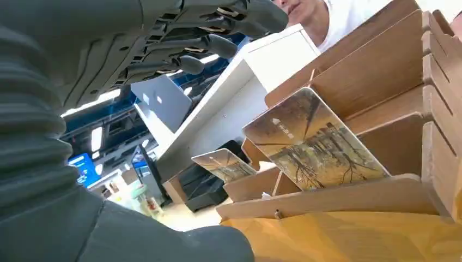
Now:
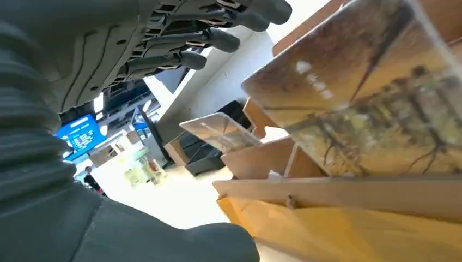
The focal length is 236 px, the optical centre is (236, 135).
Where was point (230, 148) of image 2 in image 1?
[231, 178]
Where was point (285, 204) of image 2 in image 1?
[274, 217]
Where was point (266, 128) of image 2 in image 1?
[260, 163]
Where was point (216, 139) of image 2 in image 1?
[220, 170]
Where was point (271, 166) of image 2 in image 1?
[263, 190]
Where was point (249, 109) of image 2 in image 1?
[245, 146]
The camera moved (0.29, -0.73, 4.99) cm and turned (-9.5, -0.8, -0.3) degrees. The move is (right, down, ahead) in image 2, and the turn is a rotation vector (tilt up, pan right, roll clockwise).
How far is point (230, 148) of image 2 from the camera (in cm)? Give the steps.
Same point in image 1: (231, 178)
Lens distortion: small
With the camera's turn undone = (231, 178) rotated by (9.5, 0.8, 0.3) degrees = (234, 138)
Shift in y = 138 - 148 = -10 px
Pixels from centre = 138 - 135 = 3 px
Depth = (focal length · move down - pixels from centre · move ahead) / shift = (236 · (-0.73) - 3 · 4.99) / (-10) = (-172.28 - 14.97) / (-10) = -187.25 / (-10) = 18.7 cm
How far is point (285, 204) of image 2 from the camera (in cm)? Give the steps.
Same point in image 1: (274, 217)
Lens distortion: small
With the camera's turn undone = (274, 217) rotated by (9.5, 0.8, 0.3) degrees = (275, 175)
Shift in y = 175 - 204 = -29 px
Pixels from centre = 175 - 135 = 40 px
Depth = (focal length · move down - pixels from centre · move ahead) / shift = (236 · (-0.73) - 40 · 4.99) / (-29) = (-172.28 - 199.6) / (-29) = -371.88 / (-29) = 12.8 cm
